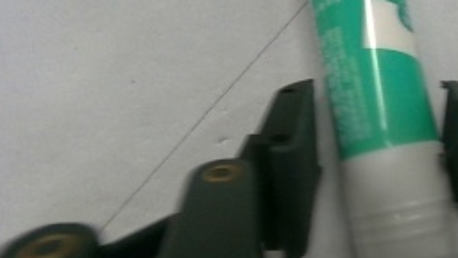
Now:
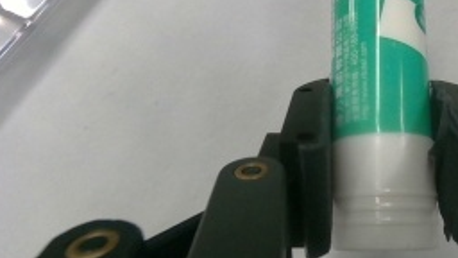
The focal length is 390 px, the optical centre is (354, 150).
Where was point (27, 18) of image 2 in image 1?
out of view
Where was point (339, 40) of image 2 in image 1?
moved
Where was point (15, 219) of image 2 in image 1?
out of view
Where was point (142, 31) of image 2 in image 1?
out of view
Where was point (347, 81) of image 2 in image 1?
moved
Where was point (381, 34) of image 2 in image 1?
moved
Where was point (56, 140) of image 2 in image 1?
out of view
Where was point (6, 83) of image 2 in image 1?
out of view
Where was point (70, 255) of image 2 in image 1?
on the gripper
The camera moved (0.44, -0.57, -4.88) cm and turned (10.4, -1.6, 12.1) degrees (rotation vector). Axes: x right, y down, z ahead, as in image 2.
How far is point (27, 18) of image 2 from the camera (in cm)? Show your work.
Same point in image 1: out of view, so can't triangulate
Estimated depth: about 18.2 cm
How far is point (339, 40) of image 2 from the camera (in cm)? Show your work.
Same point in image 1: it moved, so can't triangulate
Estimated depth: about 8.8 cm
